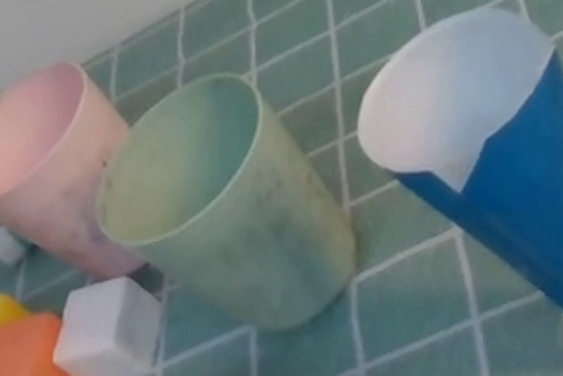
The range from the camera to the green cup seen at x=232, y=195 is 42.0 cm.
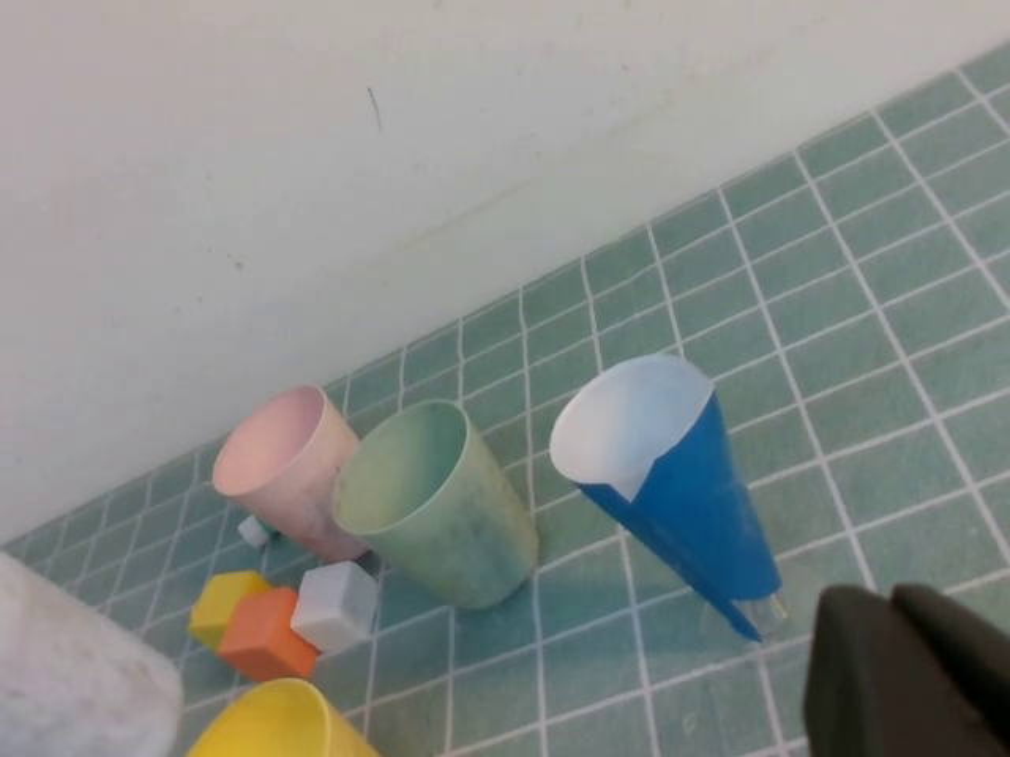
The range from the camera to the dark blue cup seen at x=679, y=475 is 31.2 cm.
